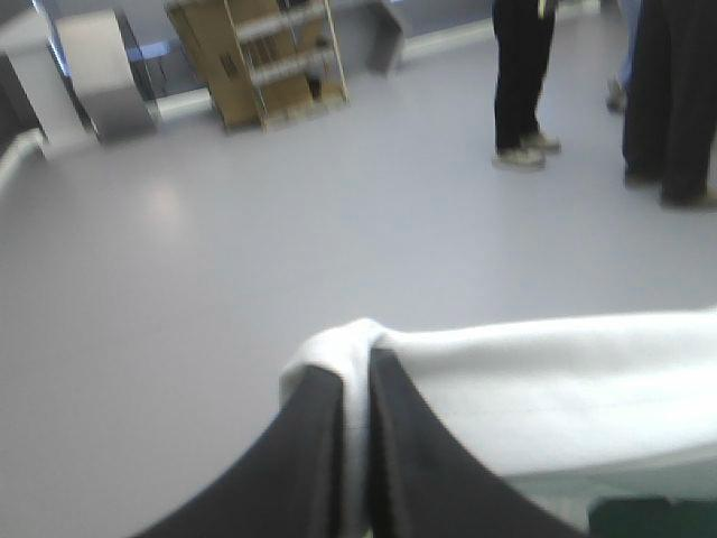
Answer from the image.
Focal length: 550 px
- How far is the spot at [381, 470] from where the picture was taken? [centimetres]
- Close to 8.0 centimetres.
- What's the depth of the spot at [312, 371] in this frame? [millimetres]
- The spot at [312, 371] sits about 103 millimetres away.
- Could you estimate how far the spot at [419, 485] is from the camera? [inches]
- 2.7 inches from the camera.
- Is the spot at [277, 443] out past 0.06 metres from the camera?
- yes
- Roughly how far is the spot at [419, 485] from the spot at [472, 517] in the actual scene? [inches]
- Best guess: 0.3 inches.
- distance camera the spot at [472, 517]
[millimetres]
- About 62 millimetres from the camera.
